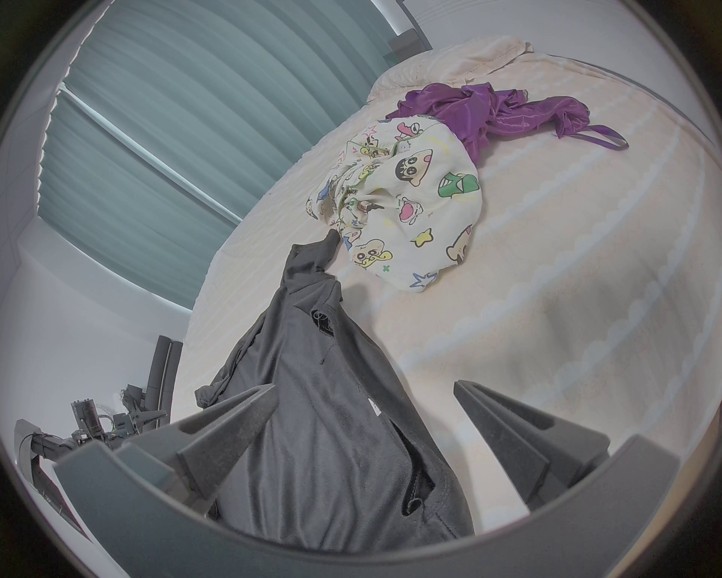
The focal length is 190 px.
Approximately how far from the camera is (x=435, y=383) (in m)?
0.153

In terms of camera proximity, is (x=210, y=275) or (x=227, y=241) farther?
(x=227, y=241)

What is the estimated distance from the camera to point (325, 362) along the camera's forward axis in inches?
9.10

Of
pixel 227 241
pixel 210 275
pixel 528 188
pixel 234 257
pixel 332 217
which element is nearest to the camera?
pixel 528 188

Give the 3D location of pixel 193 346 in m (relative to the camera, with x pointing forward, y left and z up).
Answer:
(0.686, 0.746, -0.253)

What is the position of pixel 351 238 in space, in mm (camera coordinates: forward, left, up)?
(247, 12, 65)

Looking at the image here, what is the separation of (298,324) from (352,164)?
0.257 metres

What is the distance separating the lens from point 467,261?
0.599 feet

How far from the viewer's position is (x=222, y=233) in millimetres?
1488

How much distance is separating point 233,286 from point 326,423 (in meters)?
0.591

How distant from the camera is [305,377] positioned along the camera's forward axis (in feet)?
0.774

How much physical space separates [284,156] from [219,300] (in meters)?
1.127

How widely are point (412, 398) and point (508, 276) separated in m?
0.141

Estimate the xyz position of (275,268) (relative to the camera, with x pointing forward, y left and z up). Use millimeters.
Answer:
(438, 200, 50)

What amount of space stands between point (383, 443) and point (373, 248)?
20.3 centimetres

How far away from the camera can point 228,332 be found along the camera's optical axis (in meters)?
0.463

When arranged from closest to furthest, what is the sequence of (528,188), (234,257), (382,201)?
(528,188), (382,201), (234,257)

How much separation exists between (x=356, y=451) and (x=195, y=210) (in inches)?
76.01

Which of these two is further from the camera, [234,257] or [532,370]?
[234,257]

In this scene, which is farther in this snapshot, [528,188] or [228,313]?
[228,313]

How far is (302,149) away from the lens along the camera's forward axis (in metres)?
1.179

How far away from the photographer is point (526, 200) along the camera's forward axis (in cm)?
16.4

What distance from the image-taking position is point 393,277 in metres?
0.195
